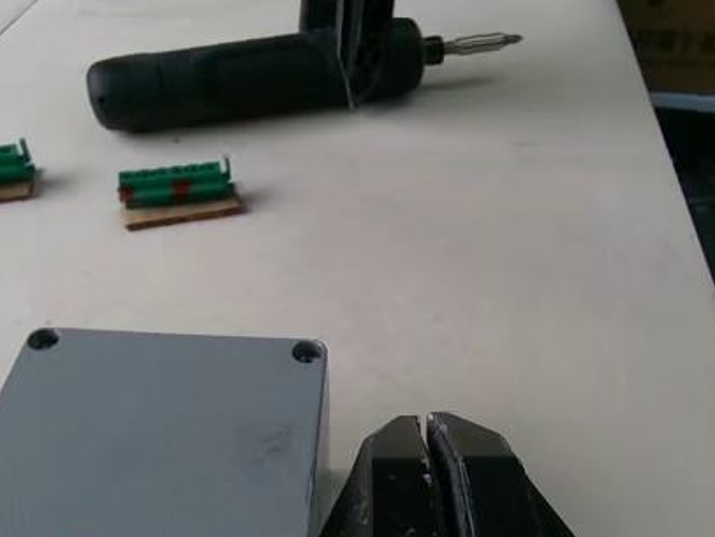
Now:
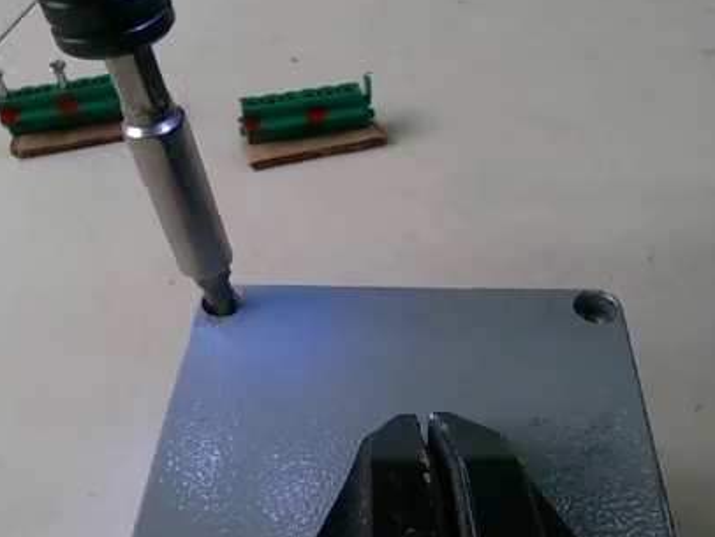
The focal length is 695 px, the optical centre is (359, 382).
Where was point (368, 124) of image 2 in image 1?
[229, 195]
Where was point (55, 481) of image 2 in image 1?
out of view
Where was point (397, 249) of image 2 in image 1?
[235, 300]
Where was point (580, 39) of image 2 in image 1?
[418, 132]
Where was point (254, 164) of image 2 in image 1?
[129, 226]
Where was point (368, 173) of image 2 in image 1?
[223, 237]
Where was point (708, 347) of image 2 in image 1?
[466, 385]
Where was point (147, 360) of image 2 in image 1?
hidden
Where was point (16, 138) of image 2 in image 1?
out of view
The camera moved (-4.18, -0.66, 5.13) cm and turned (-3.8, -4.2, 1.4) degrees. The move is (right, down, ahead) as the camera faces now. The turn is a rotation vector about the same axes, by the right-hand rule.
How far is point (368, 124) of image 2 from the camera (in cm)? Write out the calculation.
Match in image 1: (229, 195)
Lens distortion: small
With the camera's turn undone = (229, 195) rotated by (3.8, 4.2, -1.4) degrees = (274, 150)
Parallax in x = 274 - 368 = -94 px
Pixels from centre = 274 - 359 = -85 px
Depth = (focal length * move right - pixels from centre * move ahead) / parallax = (695 * (-4.18) - (-85) * 5.13) / (-94) = (-2905.1 - (-436.05)) / (-94) = -2469.05 / (-94) = 26.3 cm
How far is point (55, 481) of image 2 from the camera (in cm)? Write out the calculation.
Match in image 1: out of view, so can't triangulate
Depth: about 17.5 cm
